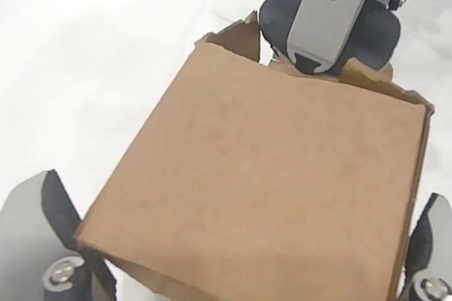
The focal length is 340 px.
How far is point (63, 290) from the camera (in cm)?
7.7
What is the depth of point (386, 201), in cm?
9.6
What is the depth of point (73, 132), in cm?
20.6
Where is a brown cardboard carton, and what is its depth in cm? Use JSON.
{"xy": [275, 199], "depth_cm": 9.5}
